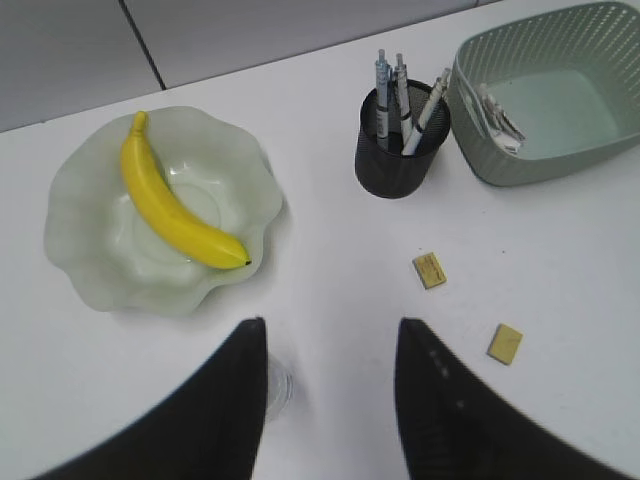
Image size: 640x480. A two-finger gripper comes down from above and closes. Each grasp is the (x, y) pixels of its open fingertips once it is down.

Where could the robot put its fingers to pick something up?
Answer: [[481, 332], [523, 357]]

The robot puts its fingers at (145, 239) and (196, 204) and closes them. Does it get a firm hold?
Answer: Yes

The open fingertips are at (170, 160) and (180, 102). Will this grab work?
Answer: Yes

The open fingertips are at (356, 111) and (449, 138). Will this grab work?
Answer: Yes

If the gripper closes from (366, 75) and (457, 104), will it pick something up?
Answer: Yes

